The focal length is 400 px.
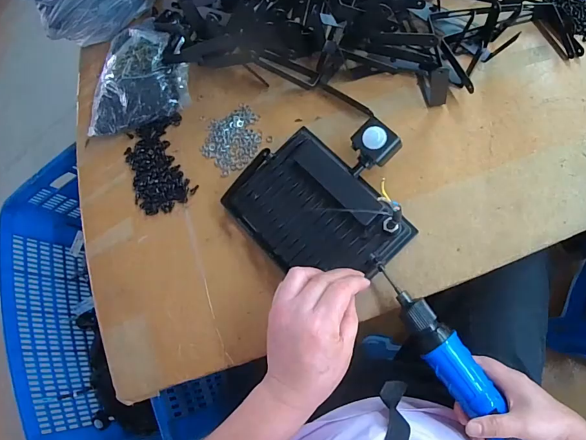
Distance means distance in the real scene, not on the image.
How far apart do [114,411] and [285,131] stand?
0.753 meters

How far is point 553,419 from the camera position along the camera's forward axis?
0.913 feet

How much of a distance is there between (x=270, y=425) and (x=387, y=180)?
10.93 inches

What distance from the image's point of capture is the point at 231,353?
1.406ft

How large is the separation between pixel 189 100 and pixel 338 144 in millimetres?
229

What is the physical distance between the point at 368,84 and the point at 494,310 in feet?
1.023

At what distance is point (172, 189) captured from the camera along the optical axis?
499 mm

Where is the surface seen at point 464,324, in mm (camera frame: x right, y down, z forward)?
(200, 120, 424)

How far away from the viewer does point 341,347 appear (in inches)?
13.12

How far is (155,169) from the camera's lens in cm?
51.6

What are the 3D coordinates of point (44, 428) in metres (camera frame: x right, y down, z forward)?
(-0.555, 0.403, 0.640)

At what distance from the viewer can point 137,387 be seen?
0.454 metres

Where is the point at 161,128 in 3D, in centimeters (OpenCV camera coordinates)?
(-18.8, -13.0, 53.0)

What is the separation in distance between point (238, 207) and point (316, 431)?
26.3 centimetres

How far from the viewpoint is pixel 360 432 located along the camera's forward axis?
0.340m

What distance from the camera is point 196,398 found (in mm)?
628

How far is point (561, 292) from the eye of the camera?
0.888m
